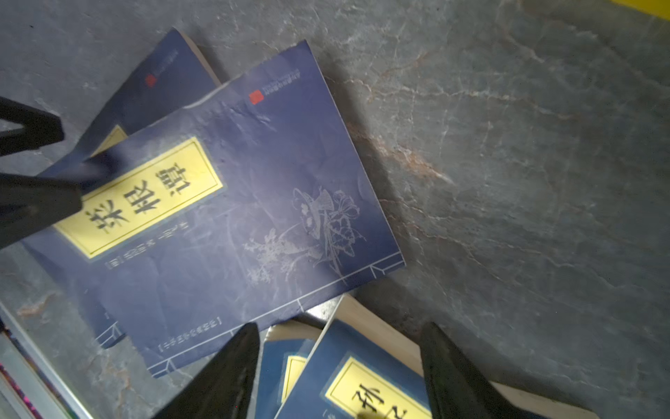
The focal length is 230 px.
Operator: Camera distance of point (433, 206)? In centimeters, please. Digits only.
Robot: 14.2
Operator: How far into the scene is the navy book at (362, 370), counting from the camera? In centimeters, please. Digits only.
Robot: 12.0
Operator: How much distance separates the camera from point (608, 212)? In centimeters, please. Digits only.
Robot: 12.5
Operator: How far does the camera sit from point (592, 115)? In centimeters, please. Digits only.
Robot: 12.6
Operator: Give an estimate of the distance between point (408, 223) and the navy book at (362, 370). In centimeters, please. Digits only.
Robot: 7.9
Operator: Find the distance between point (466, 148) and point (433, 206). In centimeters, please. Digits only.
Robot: 3.7
